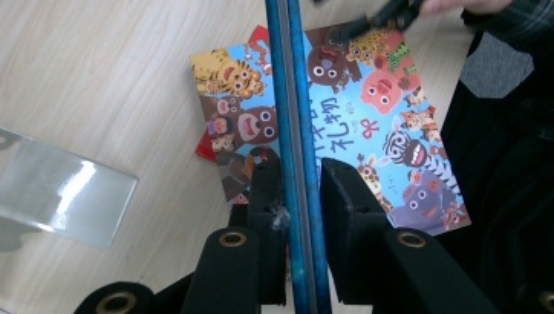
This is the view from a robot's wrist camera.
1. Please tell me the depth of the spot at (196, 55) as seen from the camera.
37.5cm
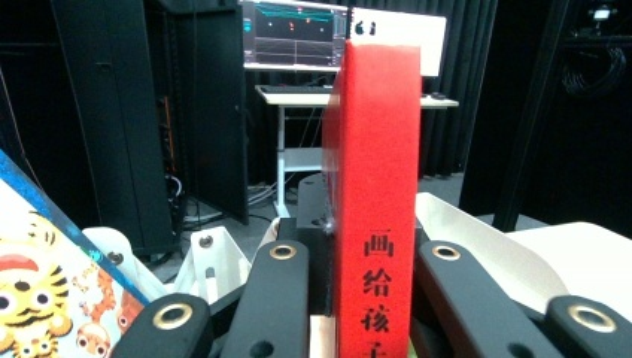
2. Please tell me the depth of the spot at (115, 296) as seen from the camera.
17.3cm
